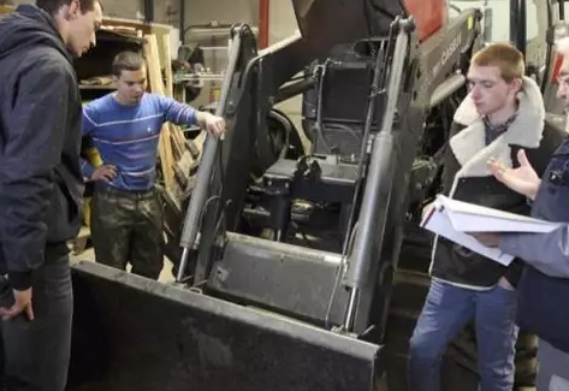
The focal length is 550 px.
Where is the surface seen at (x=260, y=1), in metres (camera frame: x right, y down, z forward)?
(-0.33, -2.65, 7.43)

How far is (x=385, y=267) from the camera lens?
2.02 m

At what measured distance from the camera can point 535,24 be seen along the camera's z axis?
3382 mm

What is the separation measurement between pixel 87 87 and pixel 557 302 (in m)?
4.15

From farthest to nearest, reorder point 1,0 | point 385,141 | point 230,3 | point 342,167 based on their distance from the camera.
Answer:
point 230,3, point 1,0, point 342,167, point 385,141

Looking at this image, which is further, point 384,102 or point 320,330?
point 384,102

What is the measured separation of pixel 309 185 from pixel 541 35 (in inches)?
83.0

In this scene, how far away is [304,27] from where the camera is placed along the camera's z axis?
7.96ft

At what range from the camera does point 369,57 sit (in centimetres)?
235

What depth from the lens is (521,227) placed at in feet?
4.60

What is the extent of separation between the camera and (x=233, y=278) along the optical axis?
218 centimetres

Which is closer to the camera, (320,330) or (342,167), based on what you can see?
(320,330)

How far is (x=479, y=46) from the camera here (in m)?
3.05

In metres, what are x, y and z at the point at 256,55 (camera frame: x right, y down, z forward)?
(-0.12, -0.62, 2.41)

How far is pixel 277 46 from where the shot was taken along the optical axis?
8.23ft

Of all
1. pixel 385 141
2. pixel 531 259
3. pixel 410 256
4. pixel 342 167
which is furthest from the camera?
pixel 410 256

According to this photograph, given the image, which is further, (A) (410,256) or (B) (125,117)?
(A) (410,256)

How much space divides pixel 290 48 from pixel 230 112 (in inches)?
18.2

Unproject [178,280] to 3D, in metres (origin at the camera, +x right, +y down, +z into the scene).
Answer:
(-0.41, 0.33, 2.14)

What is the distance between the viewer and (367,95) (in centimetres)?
233

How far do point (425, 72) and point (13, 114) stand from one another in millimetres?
1484

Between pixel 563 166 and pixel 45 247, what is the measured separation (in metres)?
1.43

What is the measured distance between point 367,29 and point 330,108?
0.37 m
